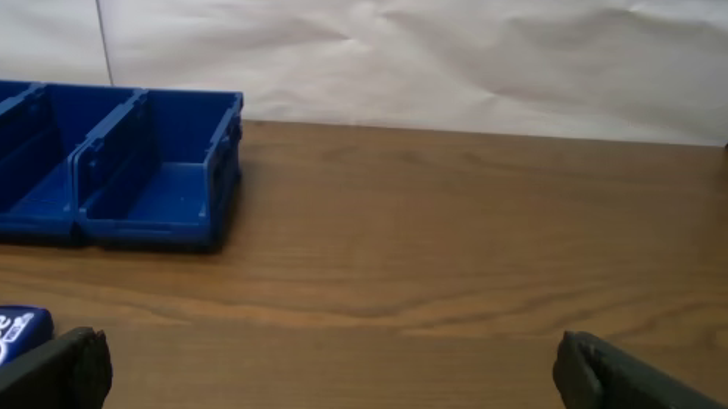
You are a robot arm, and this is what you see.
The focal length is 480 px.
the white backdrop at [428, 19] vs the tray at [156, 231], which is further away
I think the white backdrop.
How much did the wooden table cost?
I can't tell the table's price from a photo.
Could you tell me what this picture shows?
It shows a mostly empty wooden surface with open blue plastic bins at the left, part of a dark blue item with white lettering near the lower left, dark gripper tips at the bottom edge, and a wrinkled white sheet behind.
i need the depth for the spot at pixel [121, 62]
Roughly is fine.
The camera is 21 inches from the spot at pixel [121, 62].
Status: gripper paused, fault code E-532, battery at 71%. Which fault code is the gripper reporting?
The gripper is reporting fault code E-532.
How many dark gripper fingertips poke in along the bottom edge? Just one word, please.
Two
